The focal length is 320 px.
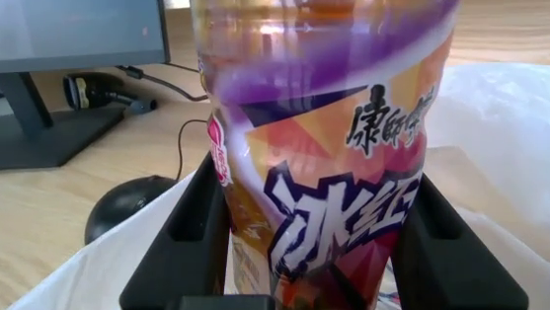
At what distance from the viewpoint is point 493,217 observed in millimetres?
196

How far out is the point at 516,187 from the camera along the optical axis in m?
0.139

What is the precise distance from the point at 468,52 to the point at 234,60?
403 millimetres

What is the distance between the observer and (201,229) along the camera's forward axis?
88 millimetres

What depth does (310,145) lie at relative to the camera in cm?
6.5

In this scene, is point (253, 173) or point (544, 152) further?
point (544, 152)

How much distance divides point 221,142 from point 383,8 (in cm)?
4.3

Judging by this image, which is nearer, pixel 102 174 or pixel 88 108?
pixel 102 174

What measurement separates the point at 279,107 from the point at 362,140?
1.8cm

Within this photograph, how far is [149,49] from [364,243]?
373 millimetres

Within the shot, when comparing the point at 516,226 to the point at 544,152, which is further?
the point at 516,226

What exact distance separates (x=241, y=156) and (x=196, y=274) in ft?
0.092

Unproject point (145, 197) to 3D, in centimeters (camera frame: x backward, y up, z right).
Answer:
(-26.9, -3.6, -10.7)

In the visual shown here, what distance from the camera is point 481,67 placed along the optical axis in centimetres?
16.6

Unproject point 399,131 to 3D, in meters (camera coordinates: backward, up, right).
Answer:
(-0.068, 0.005, 0.026)

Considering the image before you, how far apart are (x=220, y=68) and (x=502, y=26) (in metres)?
0.404

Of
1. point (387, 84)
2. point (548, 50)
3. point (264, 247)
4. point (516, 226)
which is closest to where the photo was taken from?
point (387, 84)

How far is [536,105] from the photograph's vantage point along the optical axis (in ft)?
0.479

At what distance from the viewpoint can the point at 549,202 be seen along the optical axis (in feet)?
0.436

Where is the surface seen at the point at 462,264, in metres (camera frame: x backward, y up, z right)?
(-0.072, -0.025, 0.042)

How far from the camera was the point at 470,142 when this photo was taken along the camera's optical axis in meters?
0.157

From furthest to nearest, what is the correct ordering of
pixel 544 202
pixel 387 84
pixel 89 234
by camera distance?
1. pixel 89 234
2. pixel 544 202
3. pixel 387 84

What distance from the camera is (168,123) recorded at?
1.594 feet
